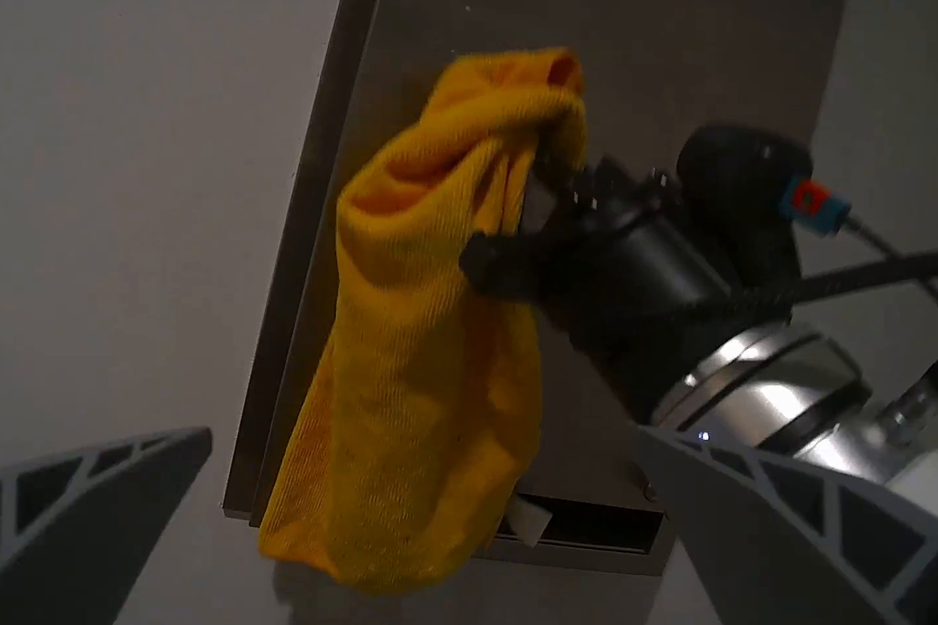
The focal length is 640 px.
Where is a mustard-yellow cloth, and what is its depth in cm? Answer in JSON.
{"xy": [413, 444], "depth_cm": 29.3}
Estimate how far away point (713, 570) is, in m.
0.09
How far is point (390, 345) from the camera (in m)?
0.28
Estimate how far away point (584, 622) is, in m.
0.50
